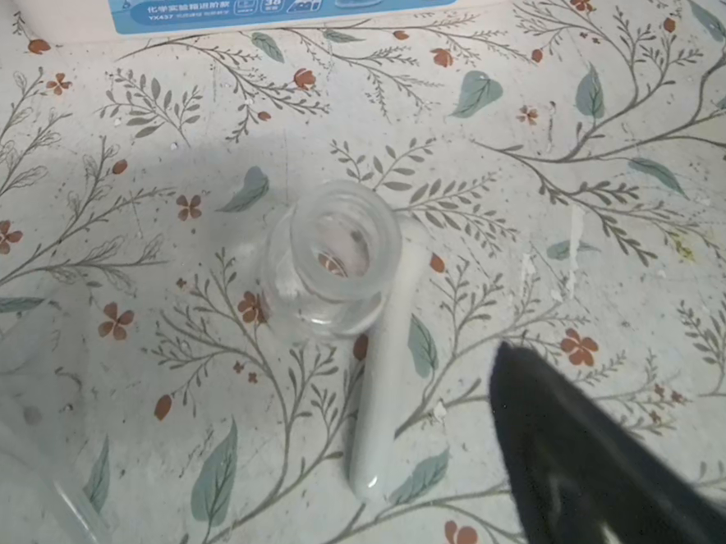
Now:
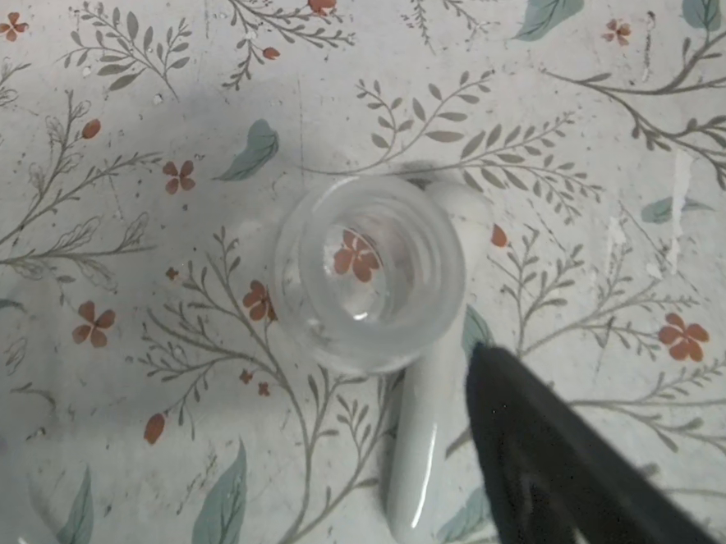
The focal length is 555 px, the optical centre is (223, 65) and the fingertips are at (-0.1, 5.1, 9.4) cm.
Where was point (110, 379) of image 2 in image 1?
[128, 366]
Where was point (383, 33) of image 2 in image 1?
[351, 105]
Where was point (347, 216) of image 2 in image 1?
[322, 208]
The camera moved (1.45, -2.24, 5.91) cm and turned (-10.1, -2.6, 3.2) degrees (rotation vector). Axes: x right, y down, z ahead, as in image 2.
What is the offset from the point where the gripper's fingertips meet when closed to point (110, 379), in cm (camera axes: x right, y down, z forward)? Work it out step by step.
In image 1: (128, 366)
Lens distortion: small
Corrected for the turn = (128, 366) rotated by (10.1, 2.6, -3.2) degrees = (173, 252)
Shift in y = 252 − 379 = -127 px
Pixels from centre = 252 − 65 = 187 px
Depth = (focal length × move down − pixels from centre × move ahead) / shift = (555 × (-2.24) − 187 × 5.91) / (-127) = (-1243.2 − 1105.17) / (-127) = -2348.37 / (-127) = 18.5 cm
Right of the camera ≈ -3.8 cm
Down from the camera ≈ 9.8 cm
From the fingertips = (right, down, depth) − fingertips = (-3.8, 9.8, 18.5) − (-0.1, 5.1, 9.4) = (-3.7, 4.7, 9.1) cm
If I closed now, would that point be between the fingertips? no
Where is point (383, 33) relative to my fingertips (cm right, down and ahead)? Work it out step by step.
In image 1: (351, 105)
Lens distortion: small, but non-square pixels can throw off triangulation
Depth ≈ 22.1 cm
Right of the camera = (x − centre x) × depth / focal length = (383 − 223) × 22.1 / 555 = 6.4 cm
Down from the camera = (y − centre y) × depth / focal length = (33 − 65) × 22.1 / 555 = -1.3 cm
From the fingertips = (right, down, depth) − fingertips = (6.4, -1.3, 22.1) − (-0.1, 5.1, 9.4) = (6.5, -6.4, 12.7) cm
If I closed now, would that point be between the fingertips? no
